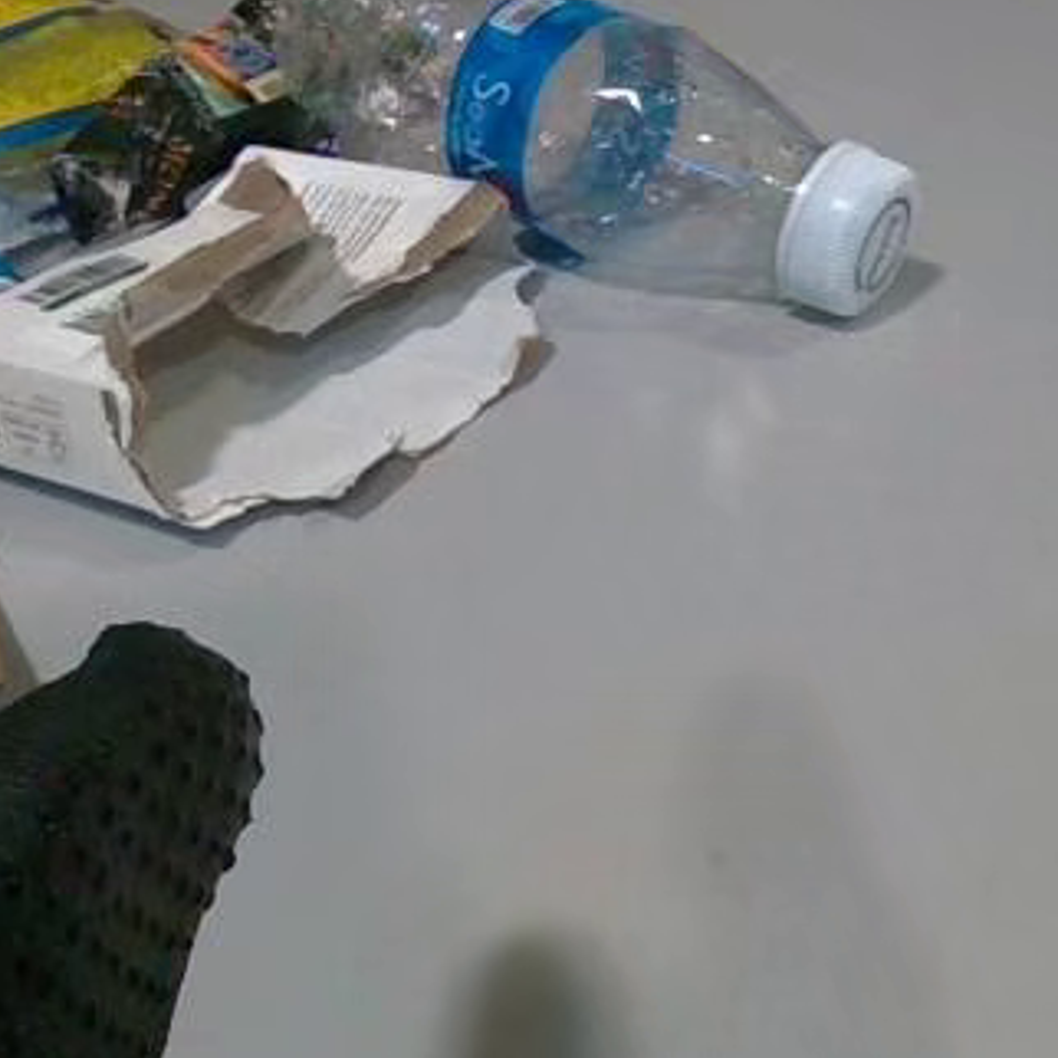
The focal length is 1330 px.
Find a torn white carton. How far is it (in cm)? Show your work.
Location: (179, 372)
Endpoints: (25, 468), (488, 220)
Span in pixels = √((488 - 25)² + (468 - 220)²) = 525 px
True span ≈ 10.6 cm
Distance = focal length × true span / span in pixels = 1330 × 10.6 / 525 = 26.9 cm
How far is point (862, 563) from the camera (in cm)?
20.6
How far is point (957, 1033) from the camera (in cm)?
14.3
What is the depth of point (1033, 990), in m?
0.14
